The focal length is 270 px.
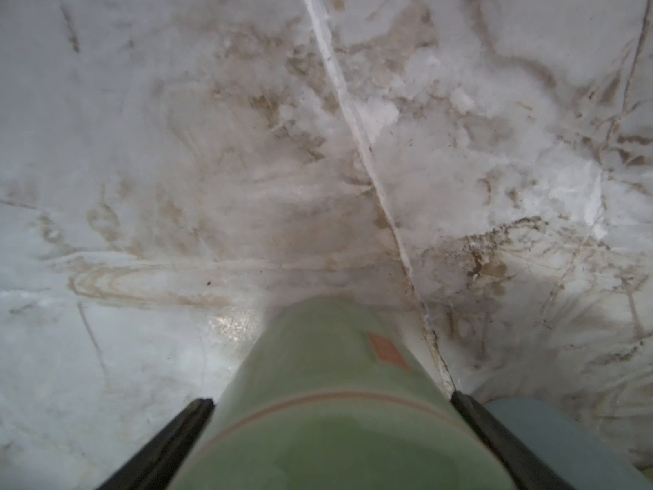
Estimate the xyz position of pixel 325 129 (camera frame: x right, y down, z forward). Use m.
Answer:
(0.000, -0.047, 0.122)

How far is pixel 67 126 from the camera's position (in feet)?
0.400

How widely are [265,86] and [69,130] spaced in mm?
86

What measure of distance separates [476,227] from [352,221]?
5.8cm

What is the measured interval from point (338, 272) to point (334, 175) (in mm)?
42

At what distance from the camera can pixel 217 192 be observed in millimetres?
125

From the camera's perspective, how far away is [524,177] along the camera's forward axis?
4.86 inches

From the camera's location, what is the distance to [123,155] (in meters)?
0.123

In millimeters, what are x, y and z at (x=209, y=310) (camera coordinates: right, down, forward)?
(-55, 29, 130)

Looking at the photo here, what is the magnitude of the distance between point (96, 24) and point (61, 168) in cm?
5.8

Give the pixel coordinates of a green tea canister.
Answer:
(327, 416)

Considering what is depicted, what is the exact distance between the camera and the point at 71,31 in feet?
0.388

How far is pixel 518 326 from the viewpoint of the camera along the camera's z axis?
130 mm

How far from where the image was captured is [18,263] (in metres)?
0.128

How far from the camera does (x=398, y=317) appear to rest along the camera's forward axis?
0.130 meters
